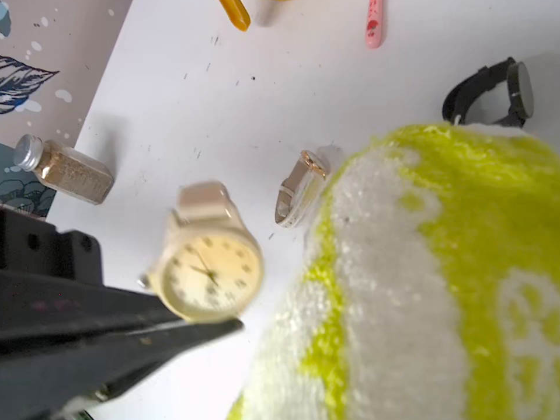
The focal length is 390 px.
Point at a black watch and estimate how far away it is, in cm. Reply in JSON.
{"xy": [509, 72], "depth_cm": 29.4}
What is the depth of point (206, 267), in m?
0.115
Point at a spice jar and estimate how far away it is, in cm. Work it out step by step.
Position in the image: (69, 172)
Edge pixels: (53, 188), (72, 149)
Apparent span = sqrt((72 - 53)^2 + (188 - 149)^2) = 43 px
True span: about 5.5 cm
Distance from the camera = focal length * true span / apparent span = 390 * 5.5 / 43 = 49.9 cm
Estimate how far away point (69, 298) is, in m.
0.124
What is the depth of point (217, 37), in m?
0.526
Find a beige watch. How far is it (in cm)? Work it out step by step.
Position in the image: (205, 274)
Edge pixels: (184, 319), (234, 206)
Apparent span = sqrt((234 - 184)^2 + (319 - 206)^2) = 124 px
True span: about 3.7 cm
Distance from the camera = focal length * true span / apparent span = 390 * 3.7 / 124 = 11.6 cm
